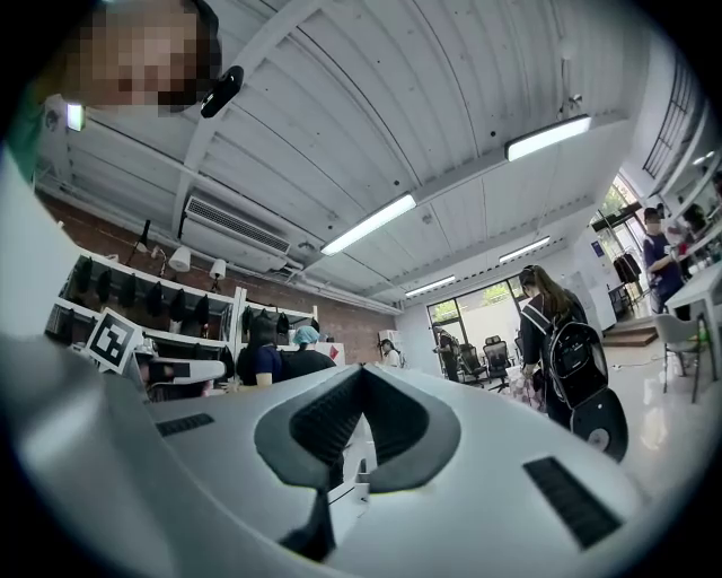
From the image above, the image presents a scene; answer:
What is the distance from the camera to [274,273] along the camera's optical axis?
2.715m

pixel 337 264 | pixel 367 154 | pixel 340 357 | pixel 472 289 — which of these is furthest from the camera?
pixel 472 289

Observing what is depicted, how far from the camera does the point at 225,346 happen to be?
52.10 inches

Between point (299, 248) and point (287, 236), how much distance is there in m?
0.350

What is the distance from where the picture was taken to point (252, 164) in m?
1.347

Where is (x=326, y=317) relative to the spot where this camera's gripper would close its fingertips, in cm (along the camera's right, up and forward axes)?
(-76.9, -69.0, 346.2)

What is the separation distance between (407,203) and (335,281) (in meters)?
2.768

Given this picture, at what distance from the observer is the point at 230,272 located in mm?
2243

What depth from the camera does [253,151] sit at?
1.237 meters

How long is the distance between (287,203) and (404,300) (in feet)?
15.707

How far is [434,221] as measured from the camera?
2.509 metres

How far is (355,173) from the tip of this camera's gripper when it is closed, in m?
1.999

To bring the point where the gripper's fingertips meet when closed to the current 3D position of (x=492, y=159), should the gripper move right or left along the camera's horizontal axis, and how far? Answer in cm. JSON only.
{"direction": "right", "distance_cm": 142.4}

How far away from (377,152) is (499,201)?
2105mm

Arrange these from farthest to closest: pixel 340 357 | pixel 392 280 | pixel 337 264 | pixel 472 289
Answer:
1. pixel 472 289
2. pixel 392 280
3. pixel 337 264
4. pixel 340 357

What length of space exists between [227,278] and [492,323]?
6605mm

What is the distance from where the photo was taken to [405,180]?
1794mm

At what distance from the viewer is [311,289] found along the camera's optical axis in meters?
3.198

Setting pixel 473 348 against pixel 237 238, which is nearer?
pixel 237 238

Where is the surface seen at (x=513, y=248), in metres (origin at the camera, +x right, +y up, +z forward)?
(3.573, 0.809, 3.213)

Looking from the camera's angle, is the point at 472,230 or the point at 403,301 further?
the point at 403,301

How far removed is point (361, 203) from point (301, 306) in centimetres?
214.4

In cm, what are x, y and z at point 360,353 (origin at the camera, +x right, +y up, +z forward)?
(-5.8, -176.6, 406.4)

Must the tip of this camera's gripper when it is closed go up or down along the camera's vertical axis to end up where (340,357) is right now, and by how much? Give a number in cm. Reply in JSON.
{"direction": "down", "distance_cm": 112.1}

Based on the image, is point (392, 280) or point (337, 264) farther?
point (392, 280)

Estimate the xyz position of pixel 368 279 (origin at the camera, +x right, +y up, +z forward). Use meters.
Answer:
(0.136, 0.092, 4.141)

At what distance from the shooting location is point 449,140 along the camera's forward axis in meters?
1.339
